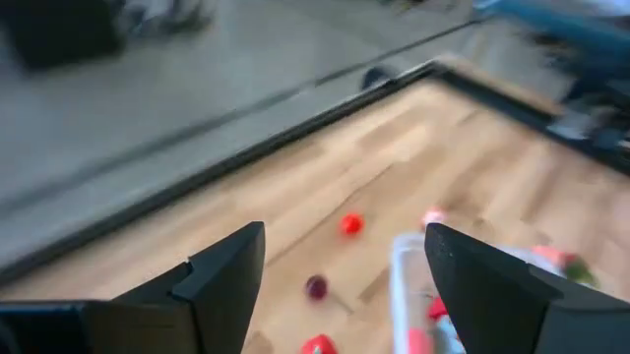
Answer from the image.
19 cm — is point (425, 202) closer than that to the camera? no
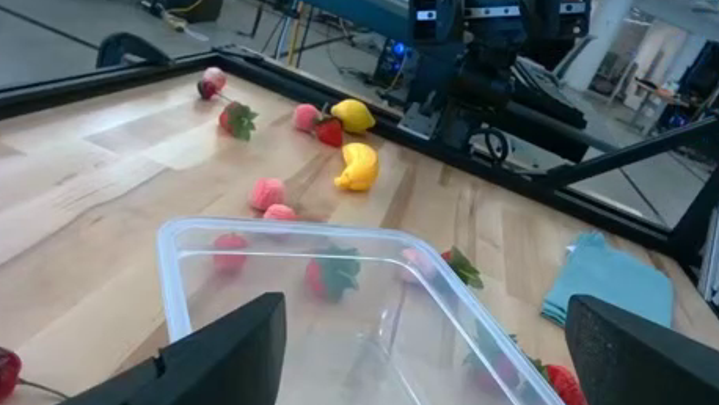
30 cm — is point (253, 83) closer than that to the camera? no
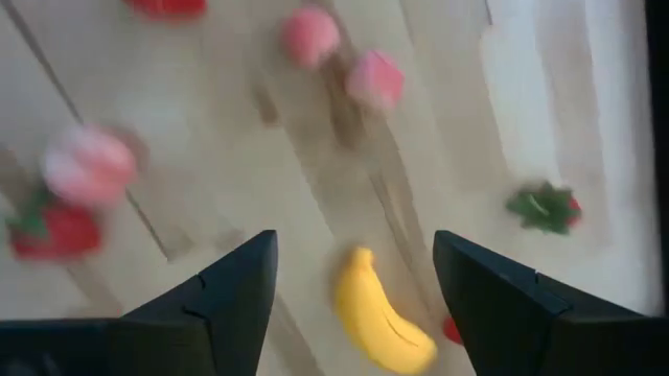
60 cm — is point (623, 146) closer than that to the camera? yes
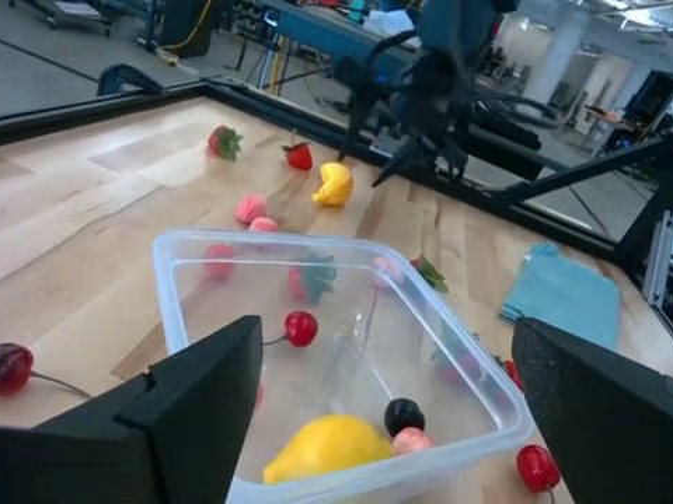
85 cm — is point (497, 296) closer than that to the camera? yes
